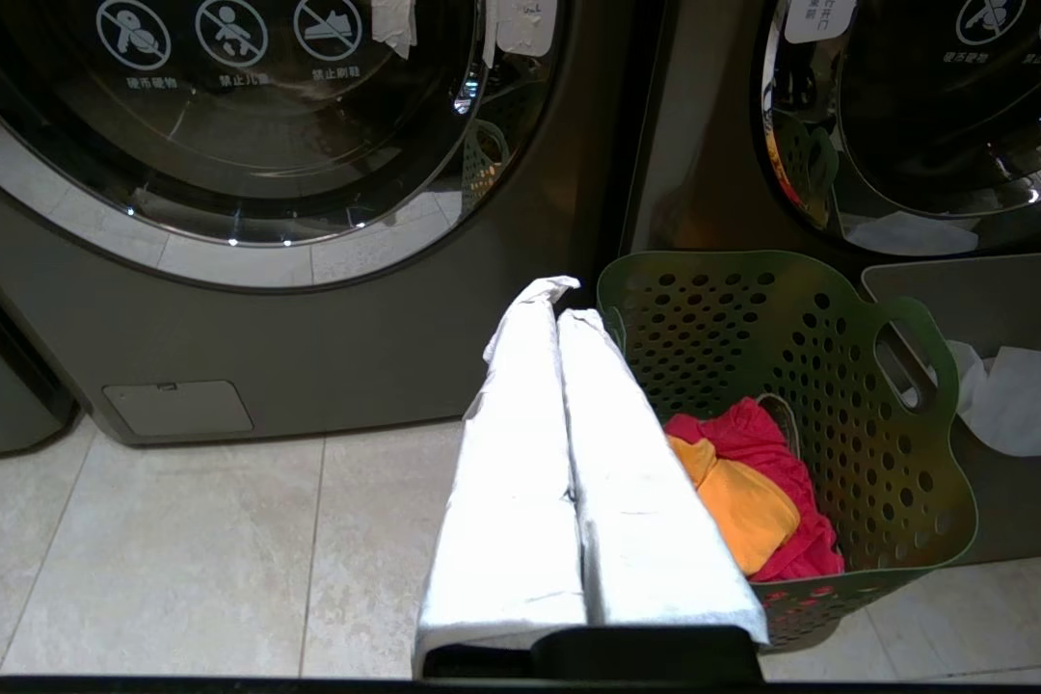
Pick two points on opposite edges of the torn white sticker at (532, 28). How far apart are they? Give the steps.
Physical span ≈ 4.7 cm
Opposite edges: (497, 28), (553, 28)
Span in the image = 553 − 497 = 56 px
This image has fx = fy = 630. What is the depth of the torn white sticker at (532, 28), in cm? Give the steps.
Depth = focal length × physical span / span in the image = 630 × 4.7 / 56 = 52.9 cm
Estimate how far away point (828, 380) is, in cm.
69.2
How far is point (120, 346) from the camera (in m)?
0.716
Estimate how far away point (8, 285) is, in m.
0.645
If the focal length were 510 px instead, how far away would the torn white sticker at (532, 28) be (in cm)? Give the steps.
Depth = focal length × physical span / span in the image = 510 × 4.7 / 56 = 42.8 cm
